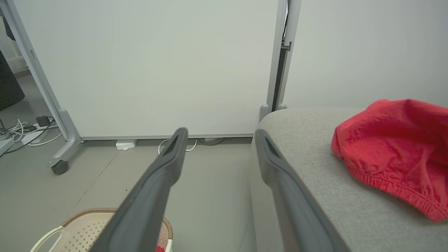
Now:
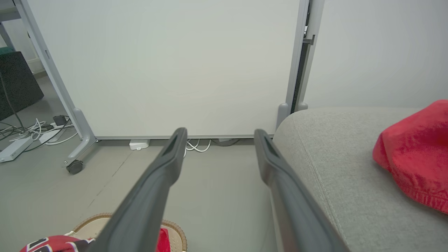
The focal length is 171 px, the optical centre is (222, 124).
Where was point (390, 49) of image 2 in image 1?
[359, 56]
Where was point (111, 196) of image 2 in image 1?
[98, 195]
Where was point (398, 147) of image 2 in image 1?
[346, 138]
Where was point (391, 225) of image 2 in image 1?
[340, 201]
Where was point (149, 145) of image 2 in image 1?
[136, 145]
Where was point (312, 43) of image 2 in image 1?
[289, 49]
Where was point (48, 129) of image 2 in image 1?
[30, 130]
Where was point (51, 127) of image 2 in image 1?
[34, 128]
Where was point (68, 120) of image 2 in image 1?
[51, 121]
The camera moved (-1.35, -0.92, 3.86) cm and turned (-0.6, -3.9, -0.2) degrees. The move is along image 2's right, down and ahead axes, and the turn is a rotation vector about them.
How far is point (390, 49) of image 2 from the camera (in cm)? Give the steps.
Same point in image 1: (359, 56)
Lens distortion: too large to triangulate
Depth ≈ 57.1 cm
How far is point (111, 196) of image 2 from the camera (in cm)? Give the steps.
Same point in image 1: (98, 195)
Lens distortion: small
With the camera's turn undone = (98, 195) rotated by (0.6, 3.9, 0.2) degrees = (115, 189)
Disparity in y = 189 - 196 = -7 px, too small to triangulate
Depth ≈ 64.8 cm
